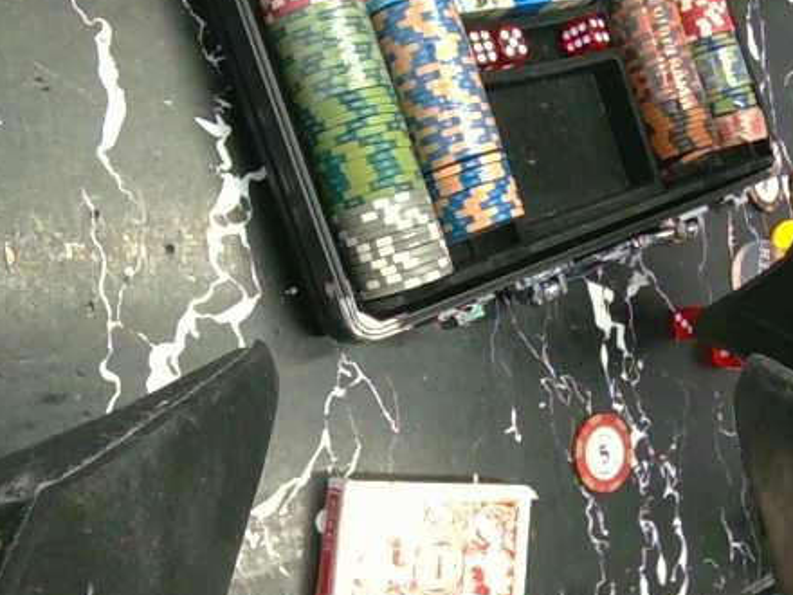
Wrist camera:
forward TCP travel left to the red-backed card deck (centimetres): 3.5
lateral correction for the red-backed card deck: left
